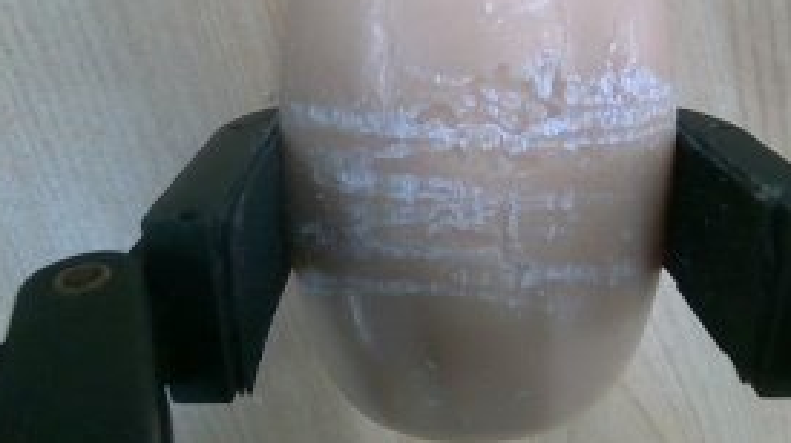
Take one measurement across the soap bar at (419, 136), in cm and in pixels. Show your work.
True span ≈ 5.0 cm
Endpoints: (283, 136), (671, 136)
Apparent span = 671 - 283 = 388 px
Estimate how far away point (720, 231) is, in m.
0.077
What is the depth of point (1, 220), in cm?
12.1
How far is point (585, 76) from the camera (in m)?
0.074
